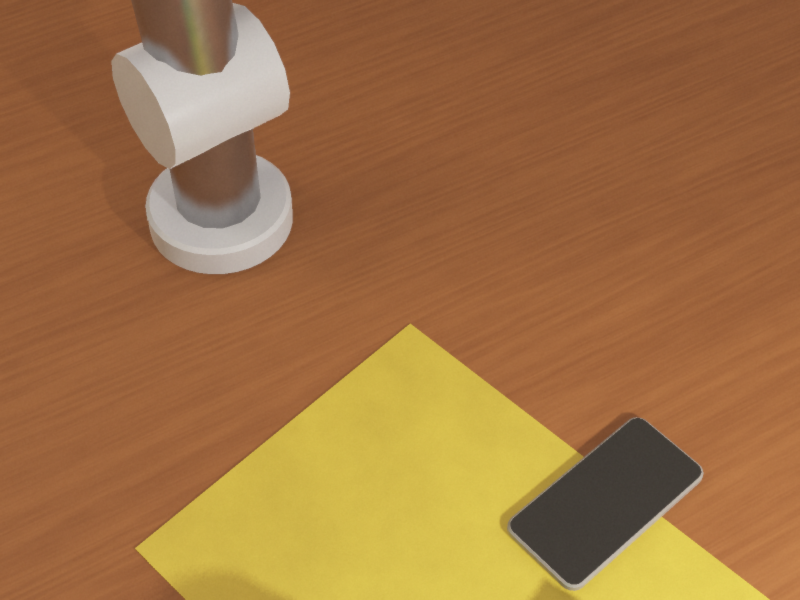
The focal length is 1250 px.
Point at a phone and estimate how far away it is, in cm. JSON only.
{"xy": [604, 503], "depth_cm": 99.6}
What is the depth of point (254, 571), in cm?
96.6
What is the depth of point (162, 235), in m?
1.140
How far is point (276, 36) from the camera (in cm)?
136.7
